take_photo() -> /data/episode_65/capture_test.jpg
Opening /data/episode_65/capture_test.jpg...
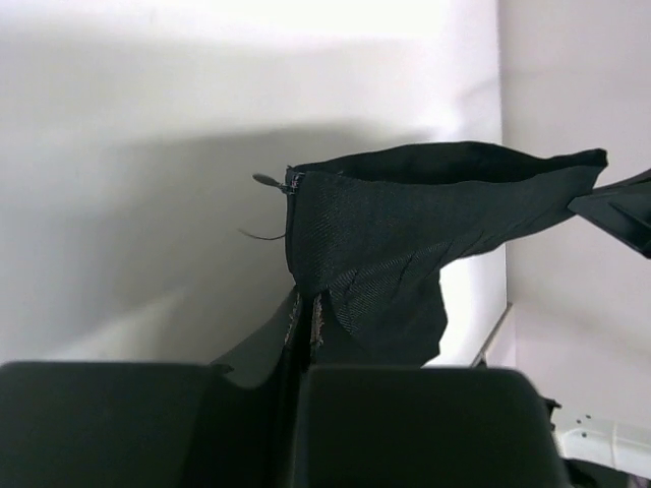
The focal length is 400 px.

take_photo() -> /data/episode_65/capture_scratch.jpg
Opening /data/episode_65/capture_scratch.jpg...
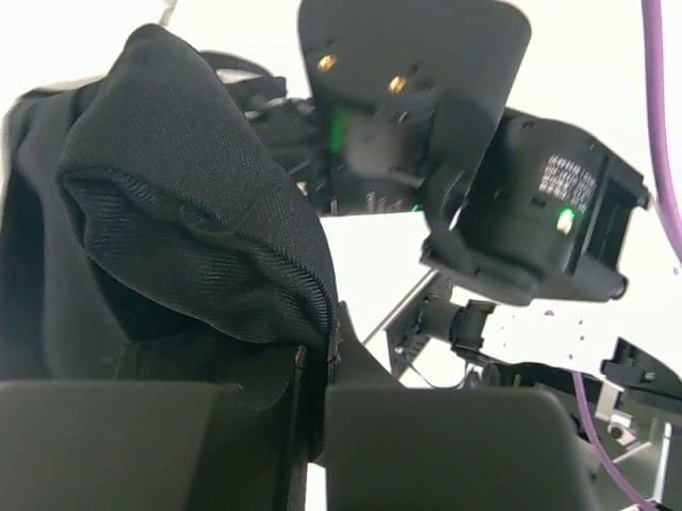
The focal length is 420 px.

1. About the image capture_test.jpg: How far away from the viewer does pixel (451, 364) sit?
~65.2 centimetres
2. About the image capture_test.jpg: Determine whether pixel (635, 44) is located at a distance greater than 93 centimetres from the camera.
no
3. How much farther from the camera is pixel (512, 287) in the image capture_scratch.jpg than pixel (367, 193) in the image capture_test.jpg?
2.6 centimetres
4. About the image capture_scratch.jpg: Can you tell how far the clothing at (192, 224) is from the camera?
~9.5 centimetres
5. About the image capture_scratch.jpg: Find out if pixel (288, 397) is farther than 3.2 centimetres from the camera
yes
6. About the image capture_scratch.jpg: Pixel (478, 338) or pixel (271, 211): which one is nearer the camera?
pixel (271, 211)
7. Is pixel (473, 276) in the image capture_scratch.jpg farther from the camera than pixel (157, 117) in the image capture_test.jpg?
no
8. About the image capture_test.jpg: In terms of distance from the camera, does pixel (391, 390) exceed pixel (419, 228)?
no
